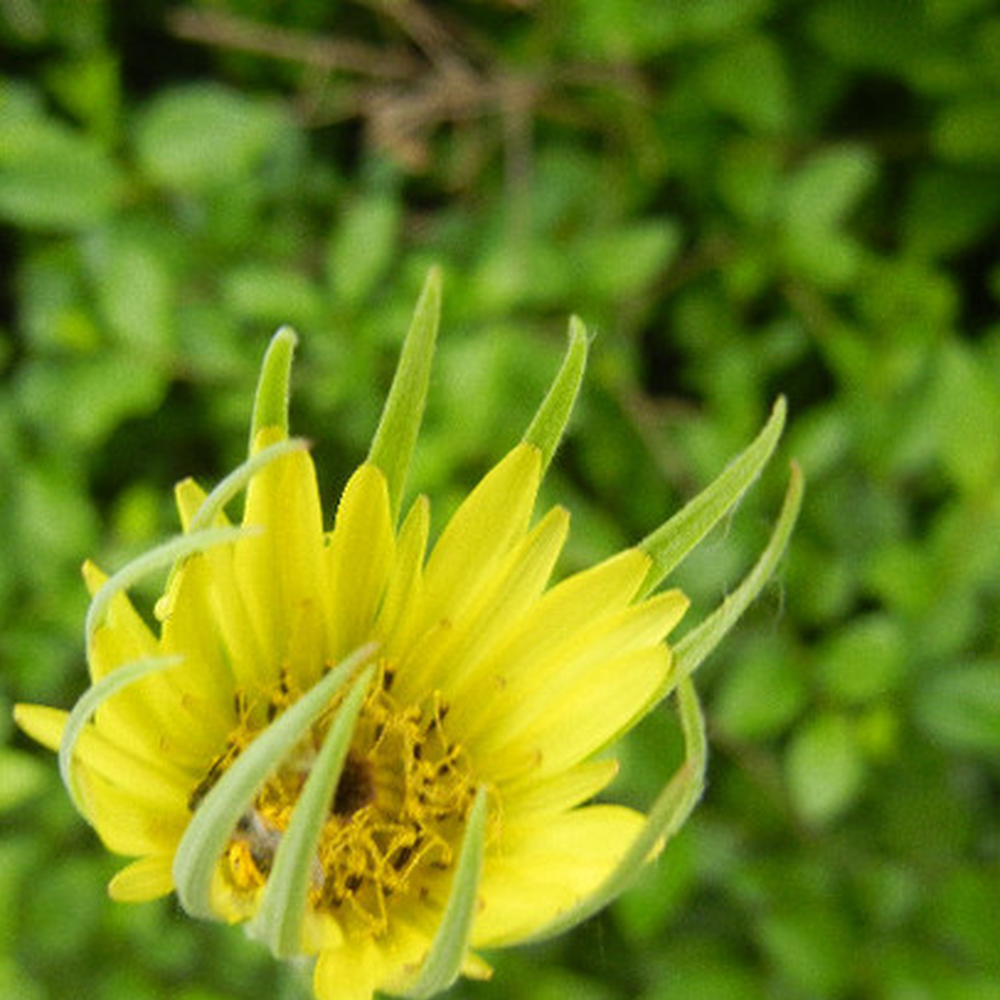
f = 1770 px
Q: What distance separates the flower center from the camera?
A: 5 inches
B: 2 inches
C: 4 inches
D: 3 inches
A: A
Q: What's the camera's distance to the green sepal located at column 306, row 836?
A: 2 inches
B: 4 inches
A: B
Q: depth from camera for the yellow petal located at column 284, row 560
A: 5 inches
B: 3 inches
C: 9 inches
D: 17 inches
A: A
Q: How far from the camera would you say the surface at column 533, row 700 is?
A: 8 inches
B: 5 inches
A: B
